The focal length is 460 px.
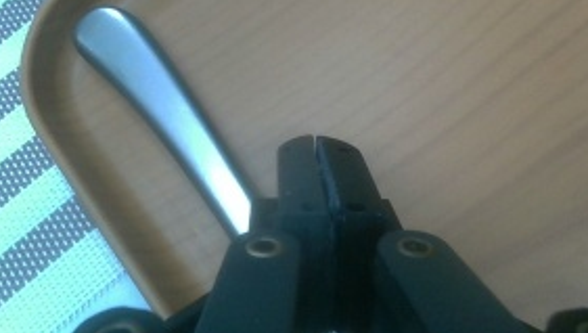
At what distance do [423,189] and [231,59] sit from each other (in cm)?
6.1

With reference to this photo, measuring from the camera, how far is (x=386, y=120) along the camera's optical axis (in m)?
0.118

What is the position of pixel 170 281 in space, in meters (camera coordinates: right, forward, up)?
(-0.030, 0.109, -0.028)

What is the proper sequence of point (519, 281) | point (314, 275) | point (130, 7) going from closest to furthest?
1. point (314, 275)
2. point (519, 281)
3. point (130, 7)

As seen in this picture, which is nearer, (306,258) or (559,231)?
(306,258)

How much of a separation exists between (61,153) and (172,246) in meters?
0.036

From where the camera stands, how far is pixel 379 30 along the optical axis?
0.123 m

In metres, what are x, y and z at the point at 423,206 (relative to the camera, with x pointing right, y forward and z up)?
(0.031, 0.113, -0.010)

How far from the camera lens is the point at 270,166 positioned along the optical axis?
118 millimetres

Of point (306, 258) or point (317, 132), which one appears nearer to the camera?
point (306, 258)

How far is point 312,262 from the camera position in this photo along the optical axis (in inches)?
2.99

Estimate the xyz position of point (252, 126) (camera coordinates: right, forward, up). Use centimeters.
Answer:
(-1.1, 12.0, 1.1)

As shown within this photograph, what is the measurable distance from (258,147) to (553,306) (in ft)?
0.257

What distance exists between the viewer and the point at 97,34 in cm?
12.4

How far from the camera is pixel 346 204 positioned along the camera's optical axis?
7.9 cm

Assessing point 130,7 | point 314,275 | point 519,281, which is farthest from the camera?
point 130,7

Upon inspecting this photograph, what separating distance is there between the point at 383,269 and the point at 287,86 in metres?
0.066

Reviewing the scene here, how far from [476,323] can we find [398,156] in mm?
65

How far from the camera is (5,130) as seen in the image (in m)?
0.127

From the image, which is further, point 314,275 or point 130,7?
point 130,7

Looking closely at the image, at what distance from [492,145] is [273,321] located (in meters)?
0.083

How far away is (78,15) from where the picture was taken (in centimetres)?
12.6

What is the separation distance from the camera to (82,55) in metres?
0.125
